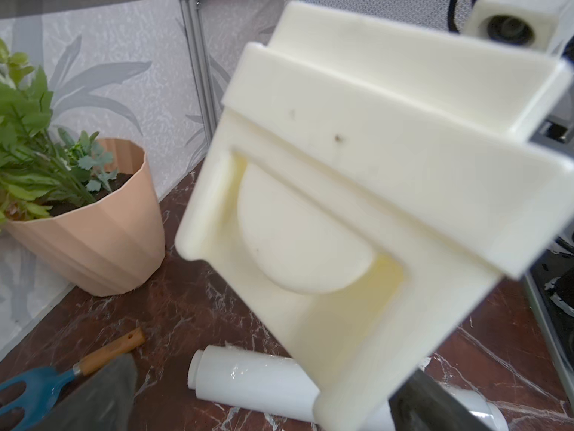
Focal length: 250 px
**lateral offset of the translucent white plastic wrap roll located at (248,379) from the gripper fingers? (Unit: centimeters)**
Left 1.1 cm

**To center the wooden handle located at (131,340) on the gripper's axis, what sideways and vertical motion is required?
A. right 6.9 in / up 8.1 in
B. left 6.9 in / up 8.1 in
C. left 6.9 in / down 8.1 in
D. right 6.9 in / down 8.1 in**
C.

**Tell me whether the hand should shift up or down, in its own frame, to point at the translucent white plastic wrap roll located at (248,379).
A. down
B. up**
A.

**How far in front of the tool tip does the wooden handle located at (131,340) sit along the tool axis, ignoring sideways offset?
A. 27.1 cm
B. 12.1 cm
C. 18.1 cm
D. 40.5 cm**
C.

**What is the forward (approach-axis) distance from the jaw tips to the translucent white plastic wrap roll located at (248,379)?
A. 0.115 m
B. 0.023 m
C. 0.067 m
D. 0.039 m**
A.

